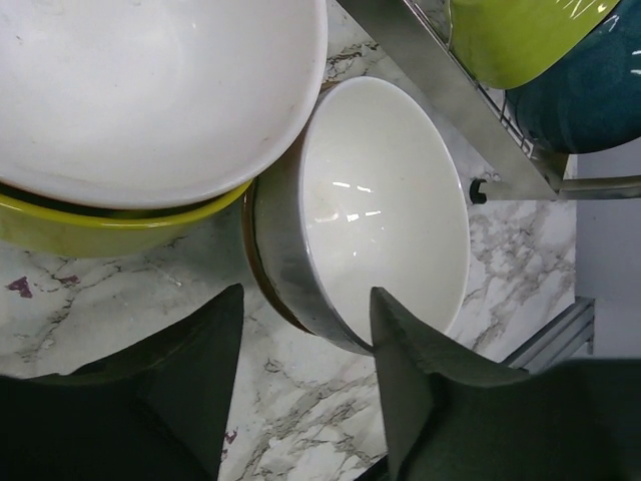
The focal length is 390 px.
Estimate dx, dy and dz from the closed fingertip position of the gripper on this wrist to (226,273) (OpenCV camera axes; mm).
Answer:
(-47, -3, 69)

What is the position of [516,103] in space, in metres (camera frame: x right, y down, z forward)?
(0.134, -0.098, 0.270)

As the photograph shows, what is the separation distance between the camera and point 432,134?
0.197 meters

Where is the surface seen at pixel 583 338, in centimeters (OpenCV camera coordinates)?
(39.0, 13.9, 58.4)

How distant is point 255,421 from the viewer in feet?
0.787

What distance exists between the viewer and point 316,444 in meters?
0.274

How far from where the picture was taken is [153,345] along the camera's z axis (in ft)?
0.294

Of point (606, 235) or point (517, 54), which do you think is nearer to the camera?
point (517, 54)

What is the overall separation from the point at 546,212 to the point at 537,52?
304 millimetres

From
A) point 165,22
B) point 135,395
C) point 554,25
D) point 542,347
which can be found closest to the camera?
point 135,395

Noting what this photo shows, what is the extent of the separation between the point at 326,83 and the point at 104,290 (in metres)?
0.168

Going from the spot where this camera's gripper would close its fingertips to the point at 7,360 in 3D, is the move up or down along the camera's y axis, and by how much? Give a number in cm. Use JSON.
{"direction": "down", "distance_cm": 2.9}

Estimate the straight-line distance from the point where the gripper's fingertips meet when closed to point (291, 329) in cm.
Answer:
10.7

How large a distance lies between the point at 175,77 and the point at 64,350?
12.8cm

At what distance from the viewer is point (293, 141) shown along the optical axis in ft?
0.429

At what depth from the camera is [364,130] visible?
187 millimetres

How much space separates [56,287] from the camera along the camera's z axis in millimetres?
168

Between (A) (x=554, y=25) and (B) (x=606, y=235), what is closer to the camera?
(A) (x=554, y=25)

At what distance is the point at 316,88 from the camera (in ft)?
0.406

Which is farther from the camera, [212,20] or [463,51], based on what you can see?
[463,51]

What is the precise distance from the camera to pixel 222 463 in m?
0.228

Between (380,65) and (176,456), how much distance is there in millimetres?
266

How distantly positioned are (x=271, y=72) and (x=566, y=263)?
52.7 centimetres

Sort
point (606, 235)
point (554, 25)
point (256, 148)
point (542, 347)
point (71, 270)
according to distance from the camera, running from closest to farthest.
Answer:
1. point (256, 148)
2. point (71, 270)
3. point (554, 25)
4. point (542, 347)
5. point (606, 235)

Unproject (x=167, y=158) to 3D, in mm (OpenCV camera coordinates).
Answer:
(-50, -28, 126)

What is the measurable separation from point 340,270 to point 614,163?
19.15 inches

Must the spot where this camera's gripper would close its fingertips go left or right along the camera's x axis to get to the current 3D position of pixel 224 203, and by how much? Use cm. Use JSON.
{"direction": "left", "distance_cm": 2.4}
